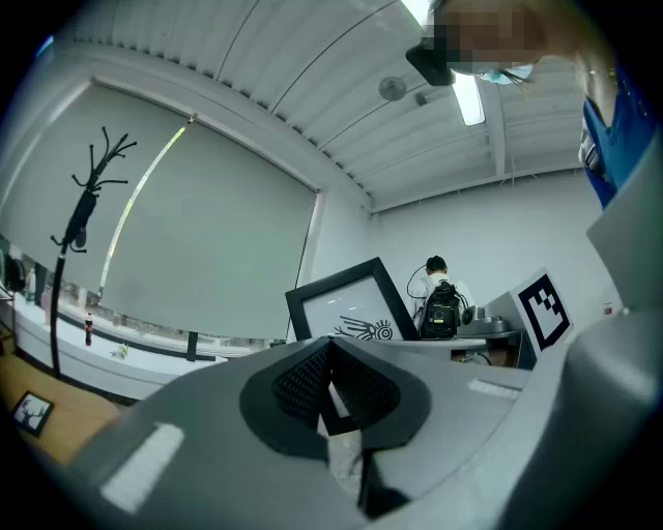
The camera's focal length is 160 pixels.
What is the direct line distance between the surface at <385, 261> and the surface at <450, 151>?
a: 6.99 meters b: 4.40 meters c: 1.75 meters d: 2.77 meters
c
How much distance separates the camera from the surface at <450, 151>?
a: 0.68 meters b: 1.40 meters
b
Which is nearer in depth, the surface at <258, 257> or the surface at <292, 236>?
a: the surface at <258, 257> b: the surface at <292, 236>
a
Does the surface at <341, 202> lie beyond 0.9 meters of the camera?
a: Yes b: No
a
Please report the distance between the lens and the surface at <234, 169>.
a: 1.34 meters b: 3.22 meters c: 2.08 meters
a
The surface at <466, 281> vs the surface at <385, 261>, which is nearer the lens?
a: the surface at <466, 281> b: the surface at <385, 261>
a
